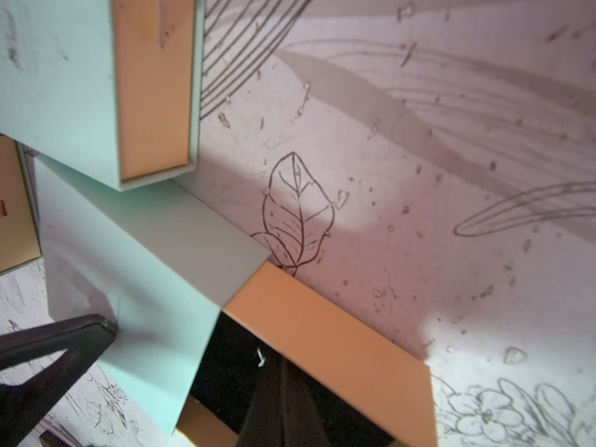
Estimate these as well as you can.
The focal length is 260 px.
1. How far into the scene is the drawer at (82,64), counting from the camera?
0.073 m
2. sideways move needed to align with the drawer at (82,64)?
0.057 m to the left
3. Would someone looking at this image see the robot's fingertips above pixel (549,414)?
yes
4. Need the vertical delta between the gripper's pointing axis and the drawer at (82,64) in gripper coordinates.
0.090 m up
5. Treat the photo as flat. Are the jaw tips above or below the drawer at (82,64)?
below
